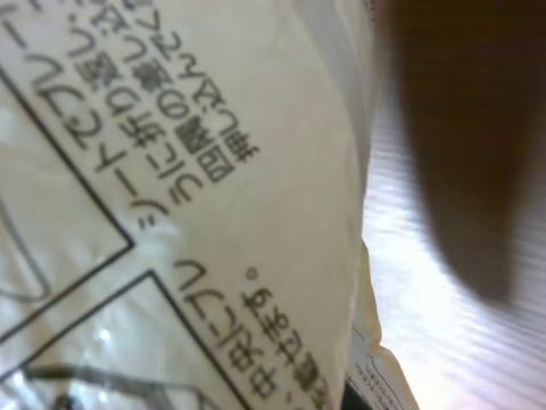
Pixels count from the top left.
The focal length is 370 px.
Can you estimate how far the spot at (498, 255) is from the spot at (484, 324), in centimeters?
It's about 3.6 centimeters.
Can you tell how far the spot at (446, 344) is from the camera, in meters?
About 0.185 meters from the camera.
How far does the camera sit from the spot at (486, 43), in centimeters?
It's roughly 13.0 centimeters from the lens.
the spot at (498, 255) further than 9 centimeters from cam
Yep.
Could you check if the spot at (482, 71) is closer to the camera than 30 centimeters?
Yep.
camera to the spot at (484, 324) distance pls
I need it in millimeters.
Close to 170 millimeters.
